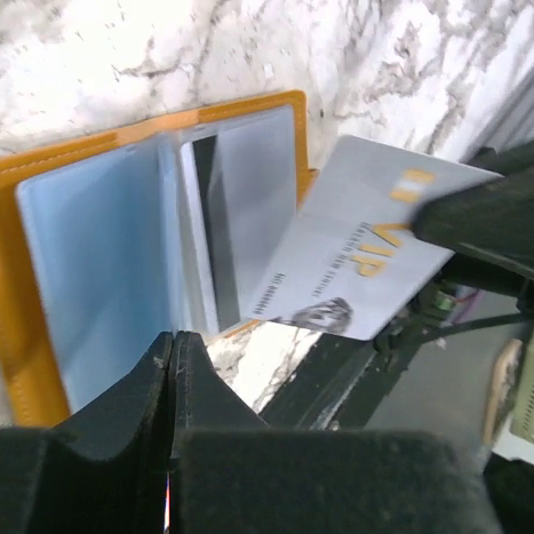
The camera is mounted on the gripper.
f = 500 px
**How far must the end effector move forward until its tips are level with the silvery credit card?
a: 0.03m b: 0.05m**
a

**For alignment with the silvery credit card, what lateral step should the arm take?
a: right 0.06m b: left 0.06m**
a

